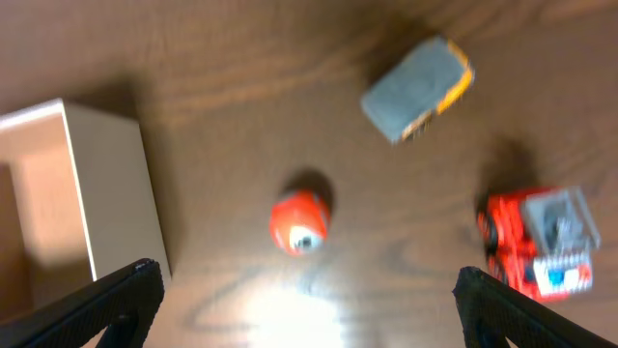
Tell me how wide the red rounded toy near 299,216 is. Measure in meters. No need to be exact. Answer in JSON.
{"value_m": 0.06}

Tell me how far into the scene the red rounded toy near 299,216 sits, measured from the camera. Measure in meters. No need to be exact. Answer in JSON.
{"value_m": 0.28}

